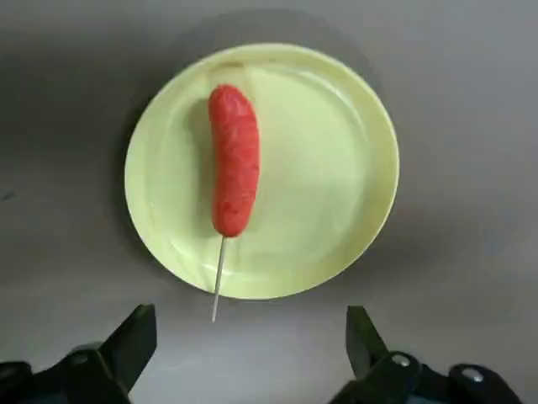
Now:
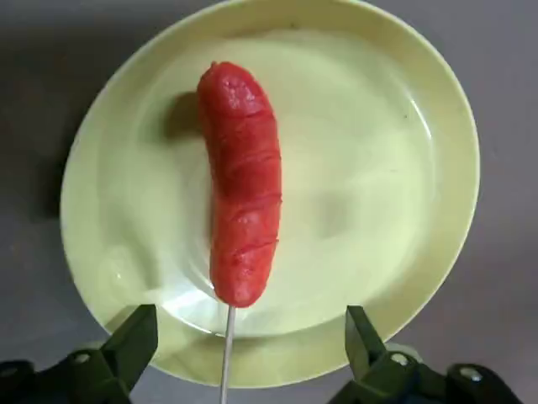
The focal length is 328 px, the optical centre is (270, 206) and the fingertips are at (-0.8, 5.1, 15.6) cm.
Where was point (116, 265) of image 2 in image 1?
[155, 205]
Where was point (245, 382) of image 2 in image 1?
[233, 293]
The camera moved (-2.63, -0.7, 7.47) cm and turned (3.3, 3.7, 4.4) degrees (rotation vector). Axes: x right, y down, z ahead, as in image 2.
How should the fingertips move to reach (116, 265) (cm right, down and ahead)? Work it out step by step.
In image 1: (155, 205)
Lens distortion: small
Without the rotation = (155, 205) rotated by (-3.3, -3.7, -4.4) degrees = (131, 234)
Parallax in y = 234 - 265 = -31 px
Pixels from centre = 234 - 206 = 28 px
Depth = (focal length · move down - pixels from centre · move ahead) / parallax = (328 · (-0.7) - 28 · 7.47) / (-31) = (-229.6 - 209.16) / (-31) = -438.76 / (-31) = 14.2 cm
Right of the camera = (x - centre x) · depth / focal length = (116 - 270) · 14.2 / 328 = -6.7 cm
Down from the camera = (y - centre y) · depth / focal length = (265 - 206) · 14.2 / 328 = 2.6 cm
Offset = (right, down, depth) - fingertips = (-6.7, 2.6, 14.2) - (-0.8, 5.1, 15.6) = (-5.9, -2.5, -1.4) cm
Between the fingers? no
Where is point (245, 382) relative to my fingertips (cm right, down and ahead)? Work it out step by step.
In image 1: (233, 293)
Lens distortion: small
Without the rotation = (233, 293) rotated by (-3.3, -3.7, -4.4) degrees = (218, 318)
Parallax in y = 318 - 382 = -64 px
Pixels from centre = 318 - 206 = 112 px
Depth = (focal length · move down - pixels from centre · move ahead) / parallax = (328 · (-0.7) - 112 · 7.47) / (-64) = (-229.6 - 836.64) / (-64) = -1066.24 / (-64) = 16.7 cm
Right of the camera = (x - centre x) · depth / focal length = (245 - 270) · 16.7 / 328 = -1.3 cm
Down from the camera = (y - centre y) · depth / focal length = (382 - 206) · 16.7 / 328 = 9.0 cm
Offset = (right, down, depth) - fingertips = (-1.3, 9.0, 16.7) - (-0.8, 5.1, 15.6) = (-0.5, 3.9, 1.1) cm
Between the fingers? no
